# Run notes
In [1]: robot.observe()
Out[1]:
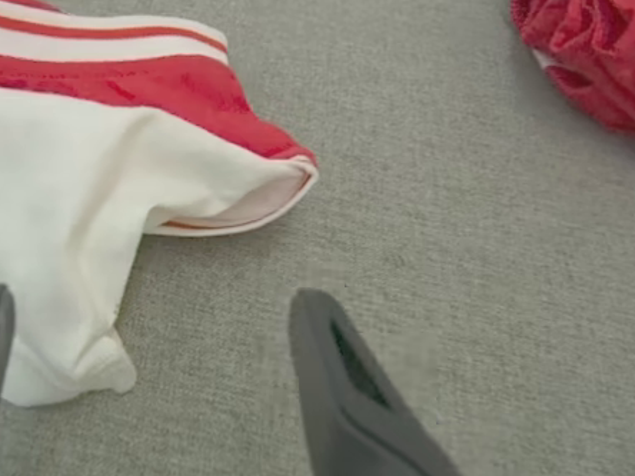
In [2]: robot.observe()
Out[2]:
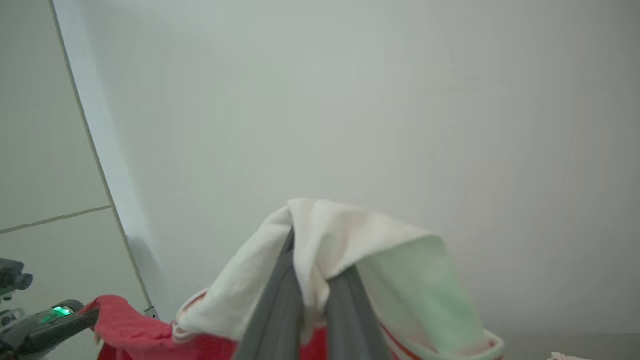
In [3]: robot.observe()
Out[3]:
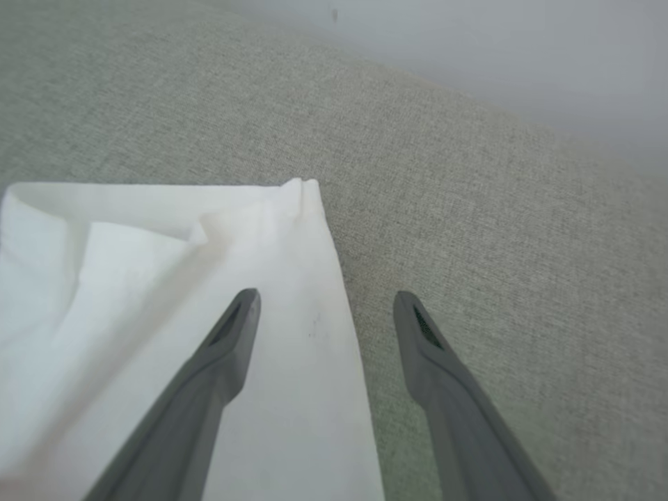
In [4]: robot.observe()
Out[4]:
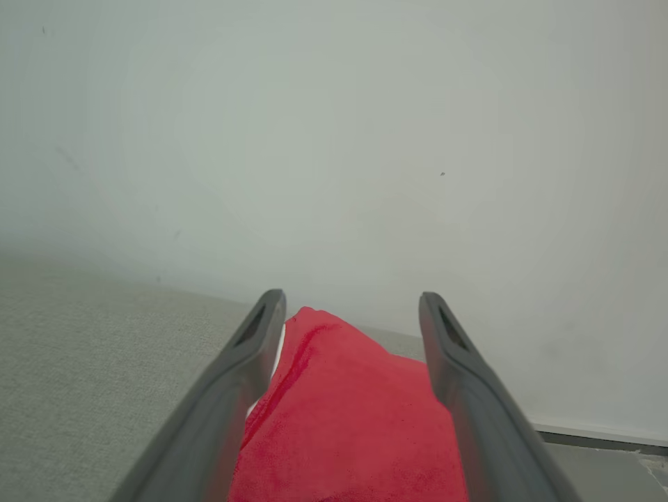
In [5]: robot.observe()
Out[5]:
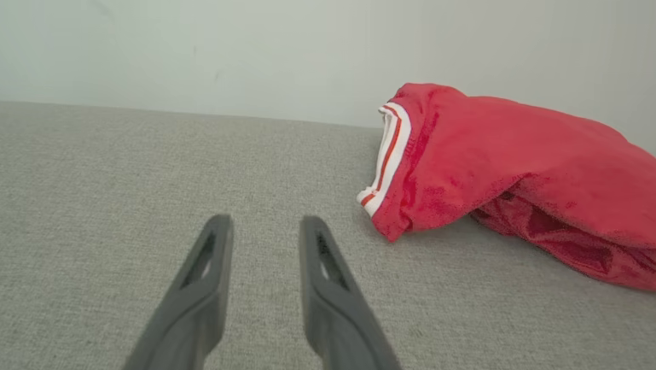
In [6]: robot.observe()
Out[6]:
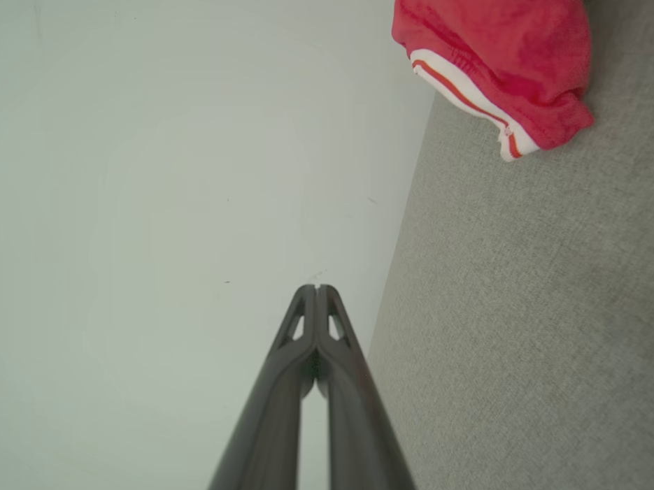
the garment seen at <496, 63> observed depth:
5.8 inches
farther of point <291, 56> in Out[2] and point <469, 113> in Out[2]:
Point <291, 56> in Out[2]
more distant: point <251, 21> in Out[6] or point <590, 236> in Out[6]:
Point <251, 21> in Out[6]
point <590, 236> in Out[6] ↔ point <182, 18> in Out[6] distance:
17.0 inches
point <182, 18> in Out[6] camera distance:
14.6 inches
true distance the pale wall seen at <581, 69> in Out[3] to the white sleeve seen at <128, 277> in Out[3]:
14.0 inches
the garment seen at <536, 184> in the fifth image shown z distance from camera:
10.3 inches
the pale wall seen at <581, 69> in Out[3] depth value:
10.8 inches
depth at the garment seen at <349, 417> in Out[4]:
9.2 inches
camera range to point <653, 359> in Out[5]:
9.6 inches
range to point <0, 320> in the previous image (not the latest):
7.9 inches
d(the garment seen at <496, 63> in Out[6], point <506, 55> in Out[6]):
0.2 inches
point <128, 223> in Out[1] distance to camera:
6.2 inches
